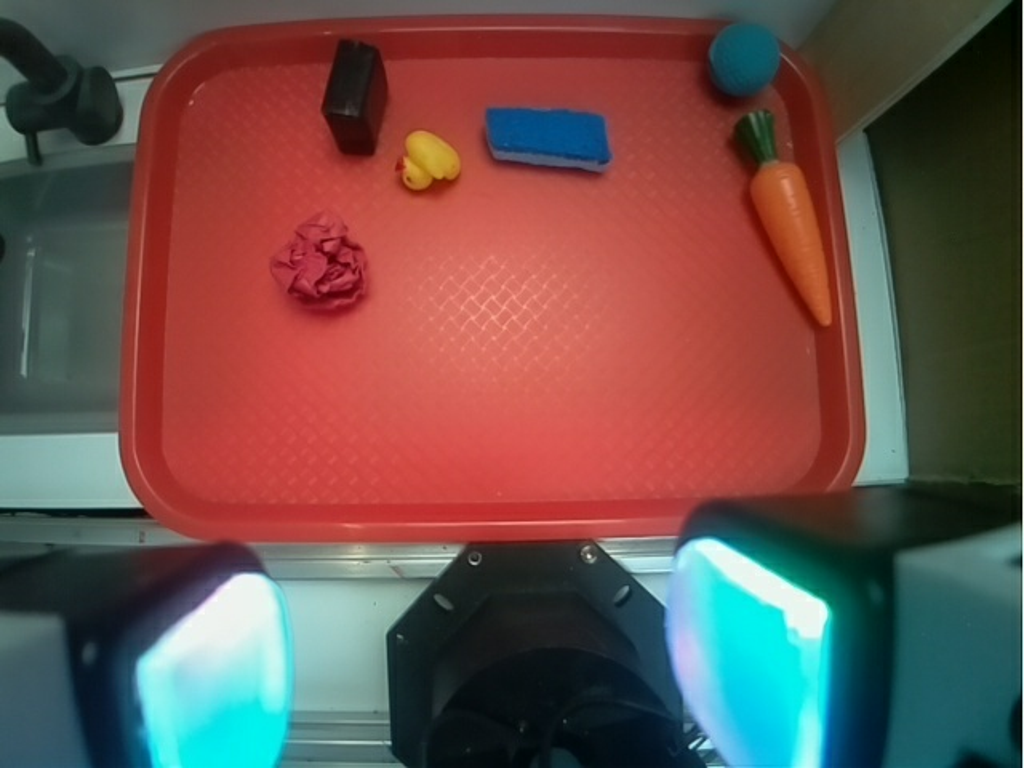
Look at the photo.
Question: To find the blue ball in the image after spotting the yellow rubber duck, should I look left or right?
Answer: right

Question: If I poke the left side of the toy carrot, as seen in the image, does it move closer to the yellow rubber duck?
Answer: no

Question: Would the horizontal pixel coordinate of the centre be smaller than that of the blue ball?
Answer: yes

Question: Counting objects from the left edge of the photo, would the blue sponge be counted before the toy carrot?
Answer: yes

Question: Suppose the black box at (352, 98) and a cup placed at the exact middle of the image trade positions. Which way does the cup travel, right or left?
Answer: left

